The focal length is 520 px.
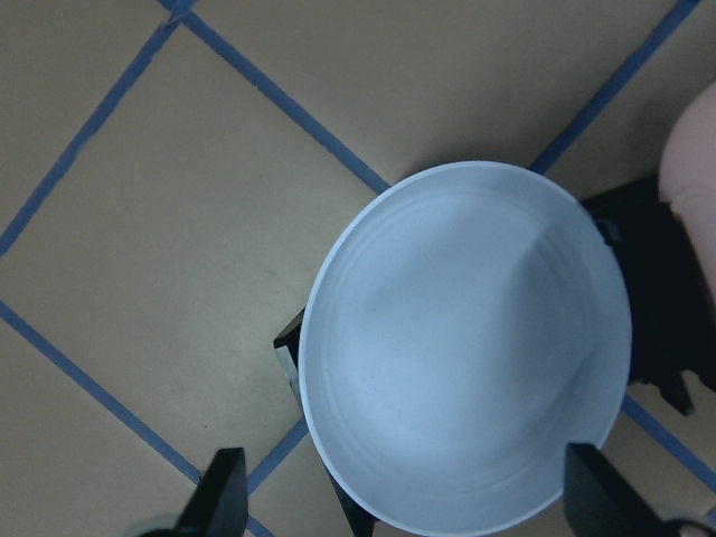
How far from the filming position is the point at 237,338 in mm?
352

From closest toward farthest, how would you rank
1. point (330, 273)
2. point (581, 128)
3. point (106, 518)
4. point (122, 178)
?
point (330, 273) < point (581, 128) < point (122, 178) < point (106, 518)

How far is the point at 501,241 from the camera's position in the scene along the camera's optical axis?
300mm

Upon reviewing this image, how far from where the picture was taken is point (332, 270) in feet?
0.879

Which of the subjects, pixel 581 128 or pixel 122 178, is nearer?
pixel 581 128

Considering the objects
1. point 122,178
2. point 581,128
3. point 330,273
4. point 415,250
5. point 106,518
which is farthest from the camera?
point 106,518

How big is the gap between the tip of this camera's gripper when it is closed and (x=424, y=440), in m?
0.157

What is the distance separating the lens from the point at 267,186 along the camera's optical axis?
338 millimetres

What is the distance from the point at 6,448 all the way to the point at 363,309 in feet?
0.945

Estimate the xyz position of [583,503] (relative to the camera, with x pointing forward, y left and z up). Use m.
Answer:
(0.132, -0.057, -0.060)

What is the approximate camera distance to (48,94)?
339mm

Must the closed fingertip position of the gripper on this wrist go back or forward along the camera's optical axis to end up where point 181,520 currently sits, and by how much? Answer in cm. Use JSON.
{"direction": "back", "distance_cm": 4.9}

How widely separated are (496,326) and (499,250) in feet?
0.150

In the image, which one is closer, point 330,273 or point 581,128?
point 330,273

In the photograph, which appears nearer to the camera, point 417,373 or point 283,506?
point 417,373

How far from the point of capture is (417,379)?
1.023ft

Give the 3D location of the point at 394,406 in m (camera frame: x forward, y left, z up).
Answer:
(0.309, -0.020, -0.081)

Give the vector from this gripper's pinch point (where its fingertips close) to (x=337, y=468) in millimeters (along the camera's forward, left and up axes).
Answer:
(106, 25, -44)

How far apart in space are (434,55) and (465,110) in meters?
0.039

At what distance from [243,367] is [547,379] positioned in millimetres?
197

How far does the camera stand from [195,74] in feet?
1.091

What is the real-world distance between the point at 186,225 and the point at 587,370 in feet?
0.882

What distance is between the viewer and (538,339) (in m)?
0.310

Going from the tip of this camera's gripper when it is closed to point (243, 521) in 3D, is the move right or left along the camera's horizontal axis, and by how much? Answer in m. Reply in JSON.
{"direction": "left", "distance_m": 0.045}

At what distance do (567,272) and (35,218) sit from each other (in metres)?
0.345

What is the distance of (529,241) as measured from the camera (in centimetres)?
29.8

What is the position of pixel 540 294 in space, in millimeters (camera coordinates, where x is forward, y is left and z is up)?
(307, -106, -14)
